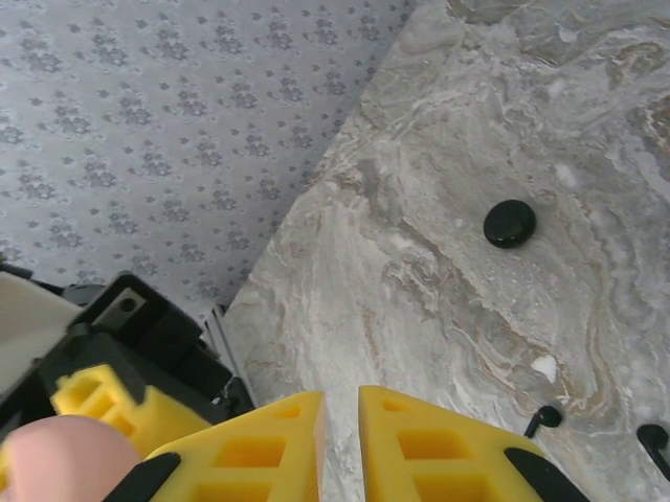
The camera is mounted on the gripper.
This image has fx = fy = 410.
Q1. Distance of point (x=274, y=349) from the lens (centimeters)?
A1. 61.3 centimetres.

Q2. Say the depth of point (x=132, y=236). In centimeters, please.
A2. 69.1 centimetres.

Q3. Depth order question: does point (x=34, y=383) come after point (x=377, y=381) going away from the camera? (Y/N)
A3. N.

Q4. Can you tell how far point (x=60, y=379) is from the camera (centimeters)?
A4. 13.1 centimetres.

